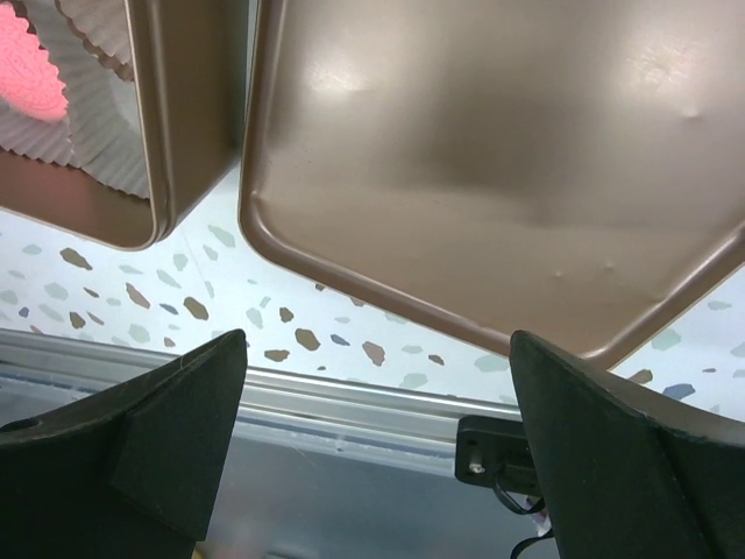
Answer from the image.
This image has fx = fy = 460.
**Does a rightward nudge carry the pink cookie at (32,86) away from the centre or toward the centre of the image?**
toward the centre

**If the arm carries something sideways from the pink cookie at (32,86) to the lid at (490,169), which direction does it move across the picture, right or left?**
right

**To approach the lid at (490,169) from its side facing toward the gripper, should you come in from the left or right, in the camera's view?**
left

